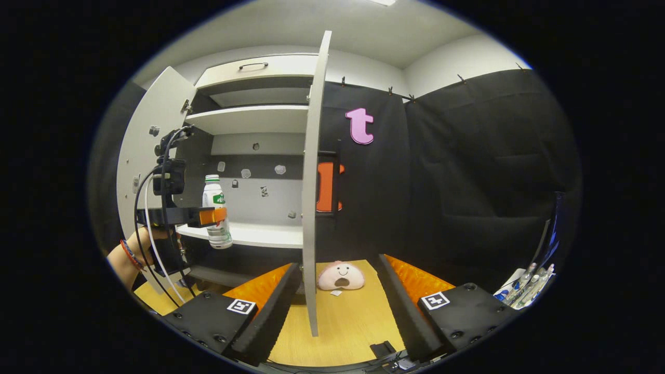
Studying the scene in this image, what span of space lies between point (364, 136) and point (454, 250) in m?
1.012

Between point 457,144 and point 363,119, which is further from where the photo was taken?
point 363,119

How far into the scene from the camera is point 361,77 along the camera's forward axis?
1083 millimetres

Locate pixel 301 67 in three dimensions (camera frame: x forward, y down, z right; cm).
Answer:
(42.1, -49.2, -11.2)

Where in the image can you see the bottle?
[220,237]

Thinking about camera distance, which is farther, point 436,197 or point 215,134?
point 436,197

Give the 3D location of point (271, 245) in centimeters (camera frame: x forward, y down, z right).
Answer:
(45.1, 18.6, -18.4)

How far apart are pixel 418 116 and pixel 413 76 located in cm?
82.9

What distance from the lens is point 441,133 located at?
0.847 m

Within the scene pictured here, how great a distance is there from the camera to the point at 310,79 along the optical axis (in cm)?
47.5

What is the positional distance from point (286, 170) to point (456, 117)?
3.506 feet

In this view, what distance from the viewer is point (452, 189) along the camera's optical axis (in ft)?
2.658

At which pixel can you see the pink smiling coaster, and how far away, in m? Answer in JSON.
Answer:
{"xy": [341, 276], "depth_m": 0.657}

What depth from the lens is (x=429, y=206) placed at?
948 mm

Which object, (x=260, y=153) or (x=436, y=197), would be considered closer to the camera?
(x=260, y=153)

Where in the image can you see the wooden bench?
(343,322)

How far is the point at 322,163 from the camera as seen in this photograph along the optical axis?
0.945 m

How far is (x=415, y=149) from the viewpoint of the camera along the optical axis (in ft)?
3.419

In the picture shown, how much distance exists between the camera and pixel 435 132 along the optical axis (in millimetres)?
889

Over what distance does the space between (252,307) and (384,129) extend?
118.5cm
